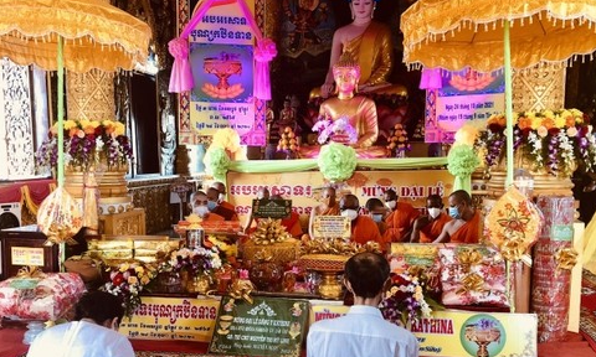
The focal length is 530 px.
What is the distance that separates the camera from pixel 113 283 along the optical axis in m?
4.59

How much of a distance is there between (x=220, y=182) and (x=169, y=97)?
251 inches

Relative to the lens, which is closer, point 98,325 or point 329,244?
point 98,325

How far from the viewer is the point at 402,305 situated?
4.24 meters

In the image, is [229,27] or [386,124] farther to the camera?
[386,124]

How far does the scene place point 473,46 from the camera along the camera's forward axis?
5283 mm

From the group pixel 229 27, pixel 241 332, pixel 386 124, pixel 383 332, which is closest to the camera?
pixel 383 332

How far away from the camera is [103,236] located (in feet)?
17.0

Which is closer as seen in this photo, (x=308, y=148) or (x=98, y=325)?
(x=98, y=325)

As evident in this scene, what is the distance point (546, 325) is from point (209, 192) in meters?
3.94

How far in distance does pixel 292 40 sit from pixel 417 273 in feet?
33.8

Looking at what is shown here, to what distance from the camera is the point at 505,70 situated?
163 inches

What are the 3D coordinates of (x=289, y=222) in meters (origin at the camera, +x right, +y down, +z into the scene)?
(-0.11, 0.56, 6.70)

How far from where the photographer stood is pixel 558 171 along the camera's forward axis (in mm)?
5088

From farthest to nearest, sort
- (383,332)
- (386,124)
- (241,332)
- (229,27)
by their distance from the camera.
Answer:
(386,124) > (229,27) > (241,332) > (383,332)

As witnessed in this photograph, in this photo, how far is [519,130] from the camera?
505 cm

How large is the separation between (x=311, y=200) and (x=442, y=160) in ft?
6.37

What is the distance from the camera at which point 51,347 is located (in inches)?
77.9

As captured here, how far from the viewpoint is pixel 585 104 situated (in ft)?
38.4

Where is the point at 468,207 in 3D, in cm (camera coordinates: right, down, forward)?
(172, 30, 549)

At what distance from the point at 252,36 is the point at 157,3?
13.6ft

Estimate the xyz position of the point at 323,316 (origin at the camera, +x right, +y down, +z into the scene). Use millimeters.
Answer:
(208, 1146, 4407)

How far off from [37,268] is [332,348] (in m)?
3.74
